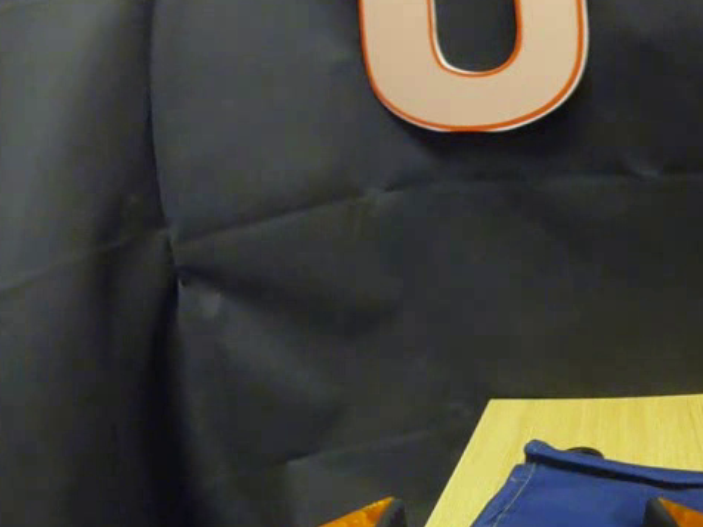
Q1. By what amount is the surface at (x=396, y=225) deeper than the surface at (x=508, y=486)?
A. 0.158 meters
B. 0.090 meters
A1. A. 0.158 meters

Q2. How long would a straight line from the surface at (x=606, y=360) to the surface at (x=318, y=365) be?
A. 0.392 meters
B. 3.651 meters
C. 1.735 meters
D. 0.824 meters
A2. A. 0.392 meters

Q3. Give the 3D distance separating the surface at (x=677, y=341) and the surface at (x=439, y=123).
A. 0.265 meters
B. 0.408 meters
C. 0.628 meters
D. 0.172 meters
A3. B. 0.408 meters

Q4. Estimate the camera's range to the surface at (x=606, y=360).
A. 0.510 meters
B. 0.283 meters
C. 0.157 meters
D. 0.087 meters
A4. A. 0.510 meters

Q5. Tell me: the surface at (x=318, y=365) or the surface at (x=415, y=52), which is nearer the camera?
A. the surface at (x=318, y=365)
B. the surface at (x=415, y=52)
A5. B. the surface at (x=415, y=52)

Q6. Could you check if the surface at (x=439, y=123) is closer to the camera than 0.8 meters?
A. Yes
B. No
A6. A. Yes

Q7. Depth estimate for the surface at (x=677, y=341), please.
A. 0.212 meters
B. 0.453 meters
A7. B. 0.453 meters

